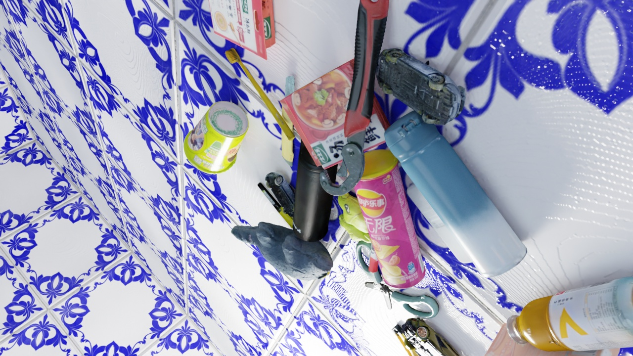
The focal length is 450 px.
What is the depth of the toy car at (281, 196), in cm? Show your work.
Edge pixels: (266, 175), (293, 215)
Actual span across the view ≈ 9.5 cm
Span in pixels = √((293 - 266)² + (215 - 175)²) = 48 px
Distance from the camera = focal length × actual span / span in pixels = 450 × 9.5 / 48 = 89.1 cm
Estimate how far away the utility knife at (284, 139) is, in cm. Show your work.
Edge pixels: (288, 76), (287, 163)
Actual span across the view ≈ 14.7 cm
Span in pixels = √((288 - 287)² + (163 - 76)²) = 87 px
Distance from the camera = focal length × actual span / span in pixels = 450 × 14.7 / 87 = 76.0 cm
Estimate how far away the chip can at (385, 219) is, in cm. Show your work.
Edge pixels: (370, 150), (405, 288)
Actual span across the view ≈ 21.0 cm
Span in pixels = √((405 - 370)² + (288 - 150)²) = 142 px
Distance from the camera = focal length × actual span / span in pixels = 450 × 21.0 / 142 = 66.5 cm
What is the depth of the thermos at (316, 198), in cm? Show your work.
Edge pixels: (306, 148), (296, 235)
Actual span across the view ≈ 15.0 cm
Span in pixels = √((306 - 296)² + (235 - 148)²) = 88 px
Distance from the camera = focal length × actual span / span in pixels = 450 × 15.0 / 88 = 76.7 cm
